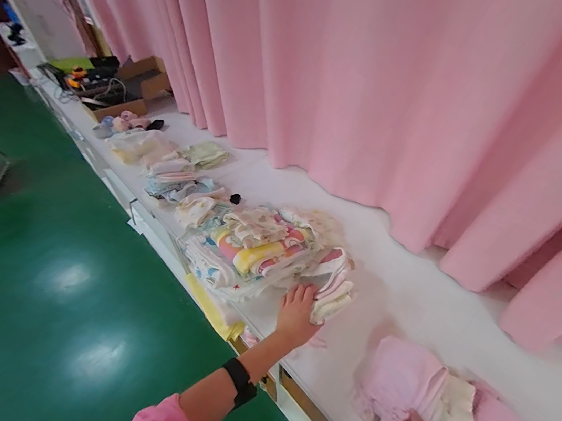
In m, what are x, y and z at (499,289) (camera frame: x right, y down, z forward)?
(0.595, 0.216, 0.695)

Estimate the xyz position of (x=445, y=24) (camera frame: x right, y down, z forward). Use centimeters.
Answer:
(33.8, -38.1, 52.4)

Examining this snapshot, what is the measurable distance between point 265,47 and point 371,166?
0.497 meters

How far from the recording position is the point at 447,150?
624 mm

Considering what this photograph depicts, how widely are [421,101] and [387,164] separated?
213 millimetres

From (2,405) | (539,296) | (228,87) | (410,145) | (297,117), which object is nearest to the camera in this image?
(539,296)

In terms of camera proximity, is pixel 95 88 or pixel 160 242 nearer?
pixel 95 88

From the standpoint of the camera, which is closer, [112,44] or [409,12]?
[409,12]

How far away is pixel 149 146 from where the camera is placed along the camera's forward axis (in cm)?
113.0

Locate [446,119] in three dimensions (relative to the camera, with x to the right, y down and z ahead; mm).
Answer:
(389, -215, 601)

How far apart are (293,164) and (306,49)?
42.2 centimetres

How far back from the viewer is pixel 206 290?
1.087m

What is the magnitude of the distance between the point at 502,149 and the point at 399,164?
0.263m

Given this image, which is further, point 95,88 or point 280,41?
point 95,88

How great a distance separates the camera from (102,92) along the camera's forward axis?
56.75 inches

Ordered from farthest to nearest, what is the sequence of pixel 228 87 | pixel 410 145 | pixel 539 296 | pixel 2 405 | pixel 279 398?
pixel 2 405 > pixel 279 398 > pixel 228 87 > pixel 410 145 > pixel 539 296

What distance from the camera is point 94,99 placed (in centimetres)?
143.0

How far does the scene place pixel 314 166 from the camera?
1002 mm

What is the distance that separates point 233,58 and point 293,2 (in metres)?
0.372

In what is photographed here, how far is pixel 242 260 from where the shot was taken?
59.7 centimetres

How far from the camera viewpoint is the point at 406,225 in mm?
765

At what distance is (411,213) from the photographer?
75.2cm

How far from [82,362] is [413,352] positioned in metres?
1.785
